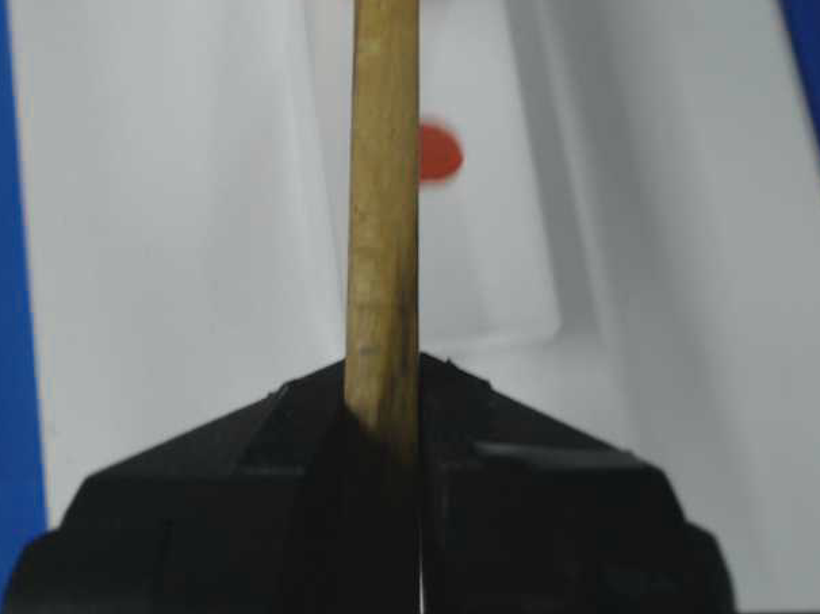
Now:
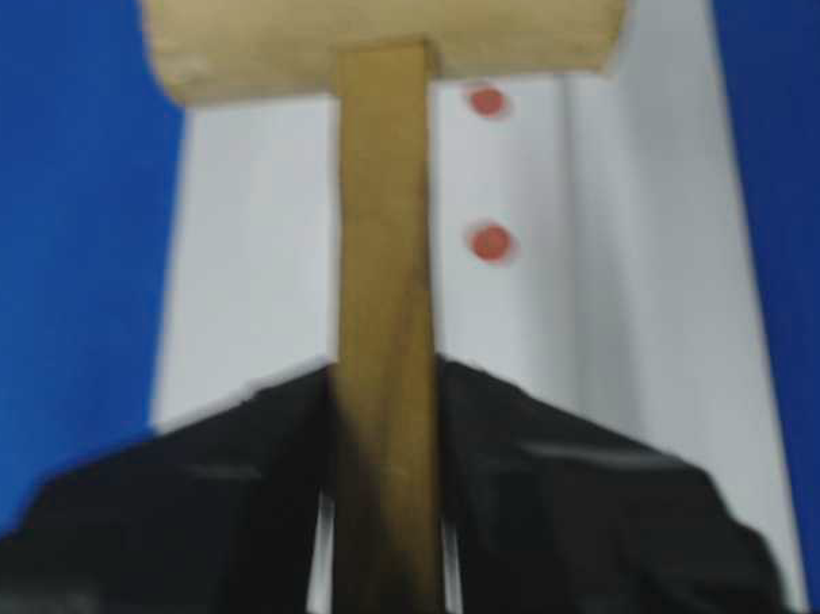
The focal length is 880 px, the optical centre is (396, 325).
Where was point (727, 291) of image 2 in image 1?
out of view
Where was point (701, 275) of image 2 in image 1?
out of view
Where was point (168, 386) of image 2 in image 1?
[46, 231]
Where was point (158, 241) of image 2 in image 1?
[3, 68]
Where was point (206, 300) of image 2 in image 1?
[70, 124]
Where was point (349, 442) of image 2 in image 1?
moved
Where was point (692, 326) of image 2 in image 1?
[662, 21]
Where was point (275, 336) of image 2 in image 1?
[157, 146]
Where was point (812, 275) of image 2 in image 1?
out of view
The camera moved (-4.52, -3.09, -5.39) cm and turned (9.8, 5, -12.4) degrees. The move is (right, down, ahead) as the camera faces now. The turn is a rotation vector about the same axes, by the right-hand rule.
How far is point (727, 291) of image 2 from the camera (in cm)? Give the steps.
In image 1: out of view, so can't triangulate
Estimated depth ≈ 36.5 cm
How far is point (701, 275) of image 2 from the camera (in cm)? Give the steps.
In image 1: out of view, so can't triangulate
Estimated depth ≈ 36.6 cm
